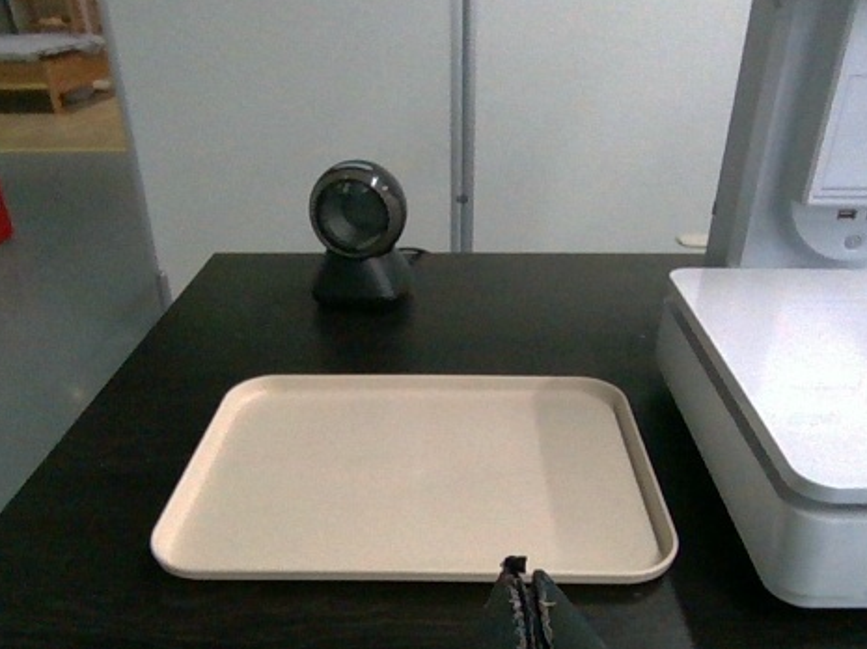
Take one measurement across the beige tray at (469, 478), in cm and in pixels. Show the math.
Actual span ≈ 30.0 cm
Edge pixels: (184, 476), (655, 480)
Apparent span = sqrt((655 - 184)^2 + (480 - 476)^2) = 471 px
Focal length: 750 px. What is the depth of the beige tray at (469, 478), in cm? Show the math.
Depth = focal length * actual span / apparent span = 750 * 30.0 / 471 = 47.8 cm
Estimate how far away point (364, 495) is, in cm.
48.4
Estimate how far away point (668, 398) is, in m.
0.58
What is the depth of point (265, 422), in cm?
55.7
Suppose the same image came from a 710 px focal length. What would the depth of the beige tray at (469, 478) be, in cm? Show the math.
Depth = focal length * actual span / apparent span = 710 * 30.0 / 471 = 45.2 cm
